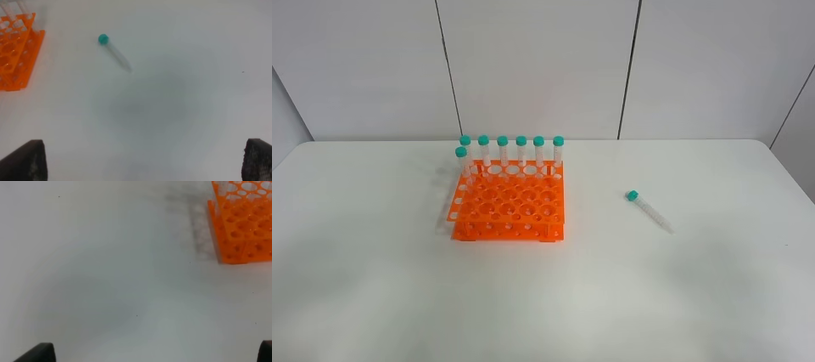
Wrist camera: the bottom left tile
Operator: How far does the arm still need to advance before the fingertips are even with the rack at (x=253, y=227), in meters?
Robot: Looks like 0.355 meters.
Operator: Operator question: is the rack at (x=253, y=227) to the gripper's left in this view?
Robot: no
